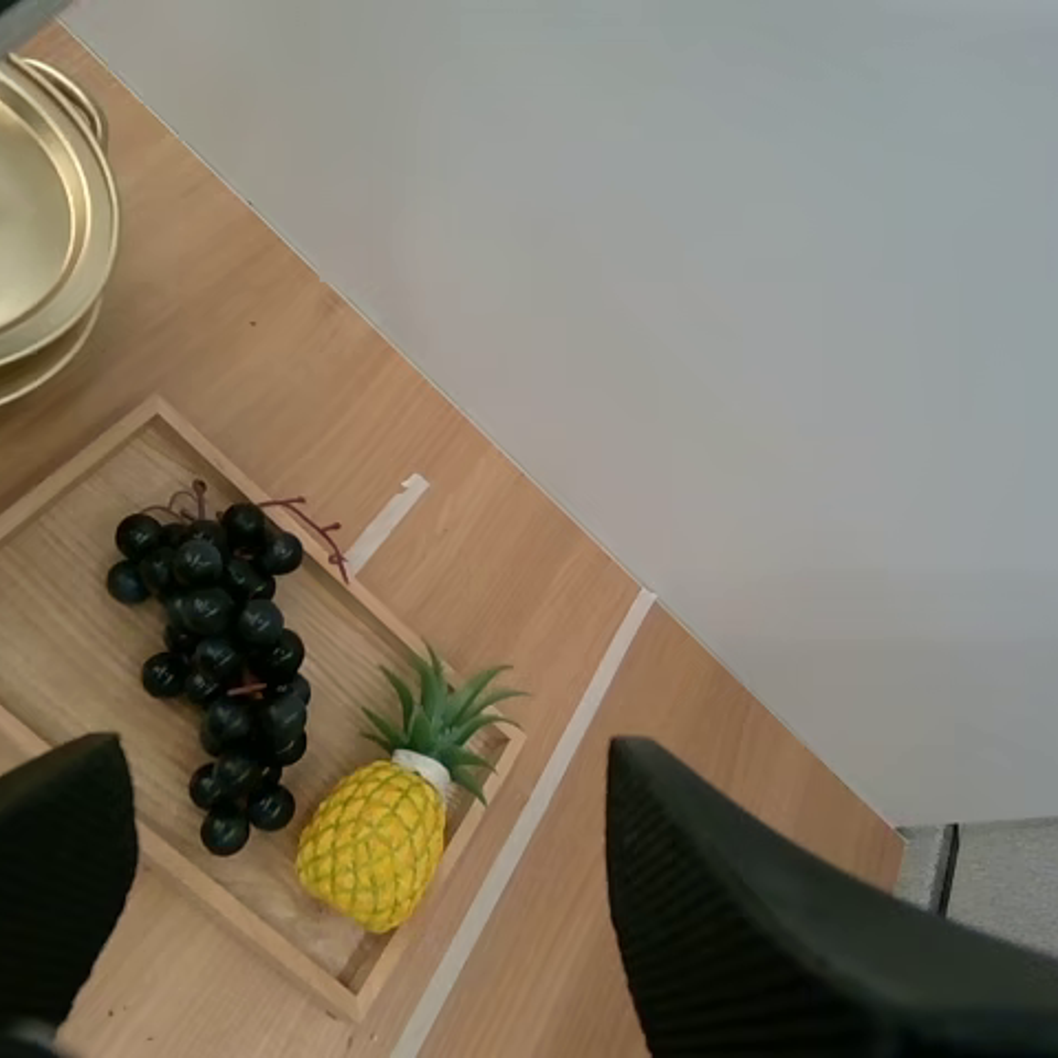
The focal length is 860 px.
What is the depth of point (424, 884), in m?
0.364
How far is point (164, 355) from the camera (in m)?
0.452
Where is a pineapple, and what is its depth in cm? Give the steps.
Pixel: (369, 847)
Endpoints: (347, 913), (455, 689)
Apparent size = √((455 - 347)² + (913 - 689)²) = 249 px
Physical size ≈ 10.8 cm
Distance = focal length × physical size / apparent size = 860 × 10.8 / 249 = 37.3 cm
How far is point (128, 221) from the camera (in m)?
0.468
